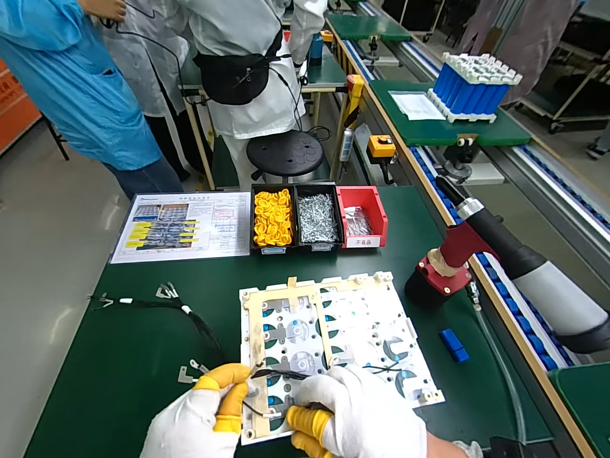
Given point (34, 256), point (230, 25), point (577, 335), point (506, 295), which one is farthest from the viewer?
point (34, 256)

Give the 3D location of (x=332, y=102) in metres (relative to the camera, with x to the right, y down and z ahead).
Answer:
(0.188, -0.871, 1.761)

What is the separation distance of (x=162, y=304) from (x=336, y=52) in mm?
1667

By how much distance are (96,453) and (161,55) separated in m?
1.496

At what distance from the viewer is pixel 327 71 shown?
1.339m

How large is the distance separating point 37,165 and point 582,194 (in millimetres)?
2882

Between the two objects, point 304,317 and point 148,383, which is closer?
point 304,317

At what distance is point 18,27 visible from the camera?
2.113ft

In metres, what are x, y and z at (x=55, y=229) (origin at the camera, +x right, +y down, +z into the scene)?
(-1.833, 0.004, 1.883)

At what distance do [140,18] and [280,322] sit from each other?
1.435m

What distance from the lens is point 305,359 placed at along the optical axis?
1.084 ft

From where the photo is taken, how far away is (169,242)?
0.601 meters

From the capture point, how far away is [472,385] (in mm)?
460

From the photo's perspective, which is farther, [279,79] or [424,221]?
[279,79]

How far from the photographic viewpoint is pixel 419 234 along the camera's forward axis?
2.533ft

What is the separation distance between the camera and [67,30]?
0.725m

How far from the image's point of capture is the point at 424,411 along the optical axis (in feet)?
1.412

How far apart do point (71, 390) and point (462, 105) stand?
1278 millimetres

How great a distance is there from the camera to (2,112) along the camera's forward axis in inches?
66.79

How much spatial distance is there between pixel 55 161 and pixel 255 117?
1796 millimetres

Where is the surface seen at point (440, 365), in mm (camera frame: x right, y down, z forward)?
(259, 260, 488)

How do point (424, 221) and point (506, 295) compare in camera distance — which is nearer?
point (506, 295)

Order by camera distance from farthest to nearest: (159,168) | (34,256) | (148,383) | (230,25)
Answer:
(34,256) → (159,168) → (230,25) → (148,383)
